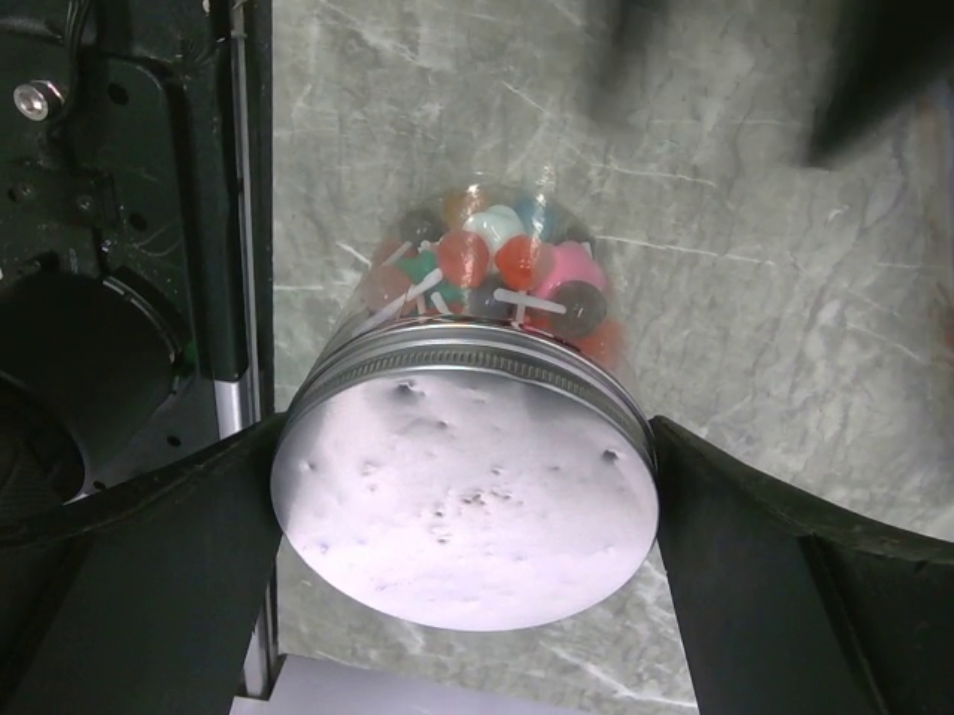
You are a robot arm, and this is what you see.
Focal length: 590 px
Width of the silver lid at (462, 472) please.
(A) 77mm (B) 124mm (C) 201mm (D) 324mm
(A)
